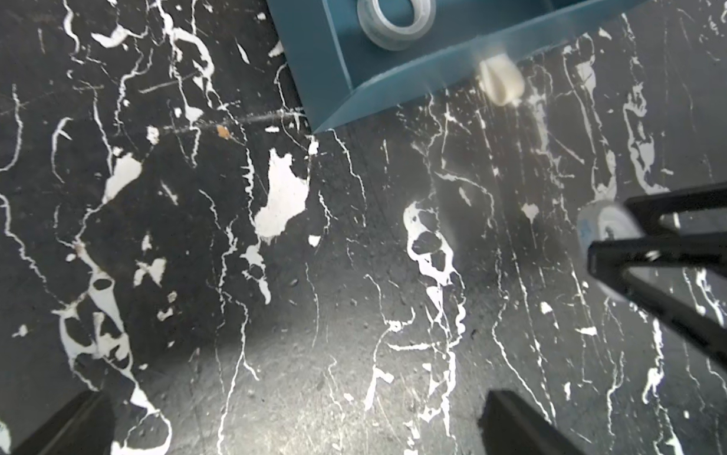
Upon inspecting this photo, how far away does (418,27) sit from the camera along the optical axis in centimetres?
21.1

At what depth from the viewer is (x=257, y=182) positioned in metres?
0.185

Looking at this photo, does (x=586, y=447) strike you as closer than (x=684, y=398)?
Yes

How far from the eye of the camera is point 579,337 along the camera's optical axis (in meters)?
0.252

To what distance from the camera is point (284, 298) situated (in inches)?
7.36

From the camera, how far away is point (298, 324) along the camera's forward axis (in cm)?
18.9

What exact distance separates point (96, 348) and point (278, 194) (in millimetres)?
99

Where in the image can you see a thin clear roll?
(395, 17)

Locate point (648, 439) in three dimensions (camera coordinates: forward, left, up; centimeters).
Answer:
(26.5, -15.7, -11.0)

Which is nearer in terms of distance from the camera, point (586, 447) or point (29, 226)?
point (29, 226)

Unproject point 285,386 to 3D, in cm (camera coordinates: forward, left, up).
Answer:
(18.5, 3.8, -6.7)

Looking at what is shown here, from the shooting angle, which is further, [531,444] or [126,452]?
[126,452]

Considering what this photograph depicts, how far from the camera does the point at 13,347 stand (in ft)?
0.469

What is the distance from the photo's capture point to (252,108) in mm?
187

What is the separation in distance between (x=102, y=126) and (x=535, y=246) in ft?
0.770

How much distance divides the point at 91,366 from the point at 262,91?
0.138 m

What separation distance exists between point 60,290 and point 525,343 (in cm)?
23.1

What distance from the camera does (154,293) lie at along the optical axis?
6.49 inches
